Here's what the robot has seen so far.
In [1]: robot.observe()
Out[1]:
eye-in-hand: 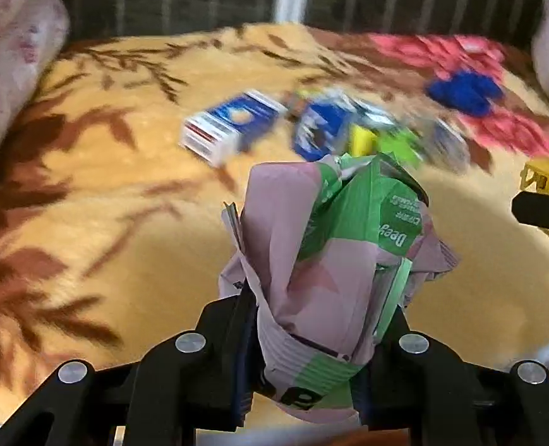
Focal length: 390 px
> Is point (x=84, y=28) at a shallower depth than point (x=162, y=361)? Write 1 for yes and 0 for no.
0
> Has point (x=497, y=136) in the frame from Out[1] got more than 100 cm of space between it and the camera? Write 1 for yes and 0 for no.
0
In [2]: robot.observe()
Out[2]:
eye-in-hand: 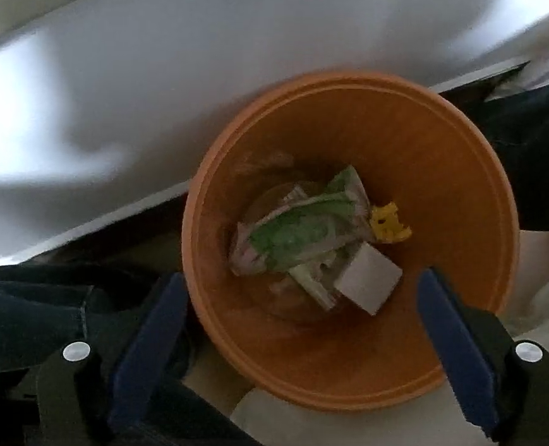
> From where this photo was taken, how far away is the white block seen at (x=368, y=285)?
40.7 cm.
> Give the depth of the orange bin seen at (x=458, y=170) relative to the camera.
29.9 cm.
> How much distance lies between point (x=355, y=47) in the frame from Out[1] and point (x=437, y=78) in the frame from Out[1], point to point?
18.1 cm.
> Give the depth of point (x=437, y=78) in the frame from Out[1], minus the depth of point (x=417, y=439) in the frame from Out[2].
44.5 cm.
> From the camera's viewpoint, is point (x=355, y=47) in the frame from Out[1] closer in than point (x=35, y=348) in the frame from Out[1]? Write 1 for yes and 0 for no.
0
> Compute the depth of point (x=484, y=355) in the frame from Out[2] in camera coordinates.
7.2 cm.
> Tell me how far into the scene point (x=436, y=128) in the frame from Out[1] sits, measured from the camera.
38.7 cm.
